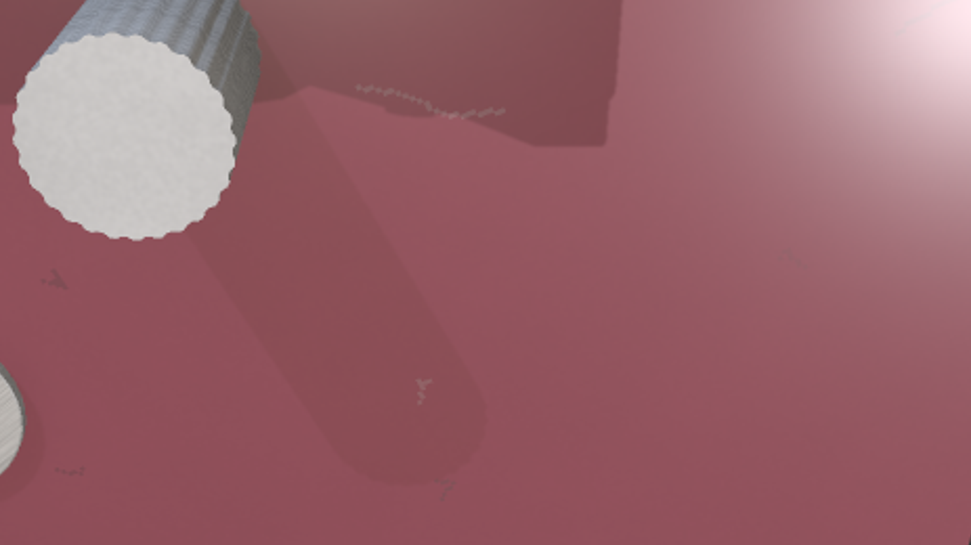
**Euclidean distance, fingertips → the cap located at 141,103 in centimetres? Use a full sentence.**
From the fingertips, the distance to the cap located at 141,103 comes to 4.2 cm.

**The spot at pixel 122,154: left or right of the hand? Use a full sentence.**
Compared with the jaws, the spot at pixel 122,154 is off to the left.

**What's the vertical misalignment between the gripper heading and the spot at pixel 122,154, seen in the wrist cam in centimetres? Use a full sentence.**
On the wrist cam picture, the spot at pixel 122,154 is away from where the fingers aim, vertically, by 1.5 cm up.

